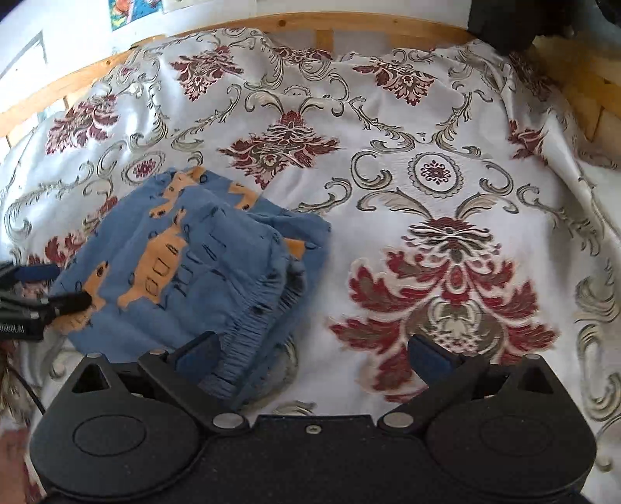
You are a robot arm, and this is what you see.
### How far is it from the spot at pixel (x=411, y=189) over to the spot at pixel (x=155, y=77) in centimeters?
Estimated: 53.4 centimeters.

### How far is it from the spot at pixel (x=134, y=99) over to the spot at pixel (x=122, y=157) in centimeters?
Estimated: 17.2 centimeters.

### How far is it from the spot at pixel (x=196, y=462) over to the spot at pixel (x=101, y=85) in centimeters?
Estimated: 70.9 centimeters.

### distance camera the spot at pixel (x=196, y=462)
Give it in centimeters.
4.1 centimeters or so.

### How far from the camera would you say the spot at pixel (x=155, y=77) is in centimeters?
Close to 42.4 centimeters.

### I'd like the distance from the camera to the spot at pixel (x=134, y=99). Give it in centimeters.
40.9 centimeters or so.

